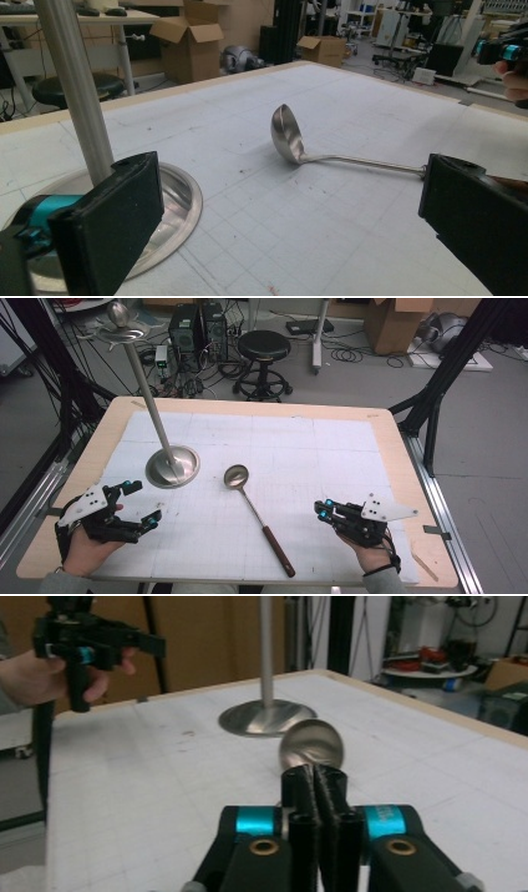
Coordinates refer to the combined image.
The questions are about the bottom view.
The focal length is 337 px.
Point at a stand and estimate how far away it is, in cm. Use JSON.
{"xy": [266, 712], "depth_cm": 49.5}
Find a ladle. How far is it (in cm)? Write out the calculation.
Position in the image: (312, 746)
Endpoints: (279, 744), (341, 743)
Span in the image = √((341 − 279)² + (744 − 743)²) = 62 px
Physical span ≈ 6.1 cm
Depth = focal length × physical span ÷ span in the image = 337 × 6.1 ÷ 62 = 33.2 cm
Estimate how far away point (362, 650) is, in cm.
239.9
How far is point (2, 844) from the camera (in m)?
1.213
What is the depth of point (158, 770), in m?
0.376
